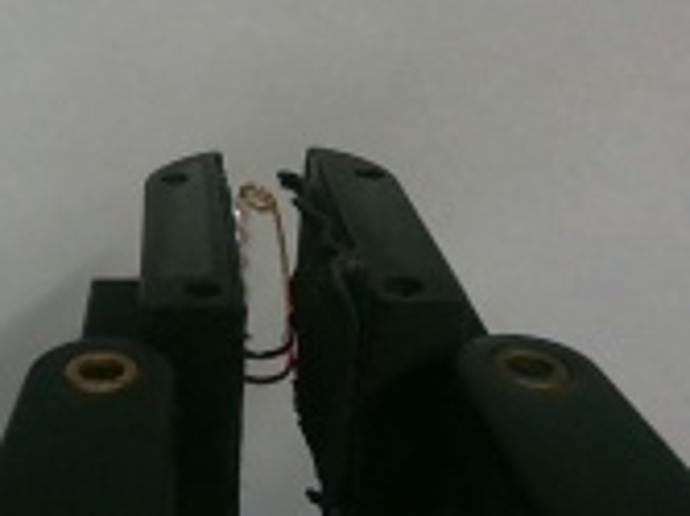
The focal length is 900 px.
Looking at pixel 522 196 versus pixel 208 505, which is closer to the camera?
pixel 208 505

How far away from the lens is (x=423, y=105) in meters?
0.169

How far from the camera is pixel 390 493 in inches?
2.97

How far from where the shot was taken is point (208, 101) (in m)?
0.163

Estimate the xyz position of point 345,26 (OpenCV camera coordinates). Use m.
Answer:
(0.000, -0.045, 0.174)

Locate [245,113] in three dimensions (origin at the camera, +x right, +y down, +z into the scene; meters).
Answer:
(-0.018, -0.026, 0.163)

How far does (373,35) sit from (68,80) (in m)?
0.059

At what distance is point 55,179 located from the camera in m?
0.151

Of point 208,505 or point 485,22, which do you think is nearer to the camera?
point 208,505

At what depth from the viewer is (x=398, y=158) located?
164 millimetres

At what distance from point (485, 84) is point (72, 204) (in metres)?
0.080

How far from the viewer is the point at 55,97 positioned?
158 millimetres

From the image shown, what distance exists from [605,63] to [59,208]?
106mm

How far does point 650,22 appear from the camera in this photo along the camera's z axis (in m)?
0.185

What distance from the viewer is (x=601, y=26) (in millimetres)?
183

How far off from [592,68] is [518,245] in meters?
0.042

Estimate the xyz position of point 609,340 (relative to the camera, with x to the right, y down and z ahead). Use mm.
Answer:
(41, 13, 155)

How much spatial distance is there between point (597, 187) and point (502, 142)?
1.8 centimetres

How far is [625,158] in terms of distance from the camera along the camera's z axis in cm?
17.0
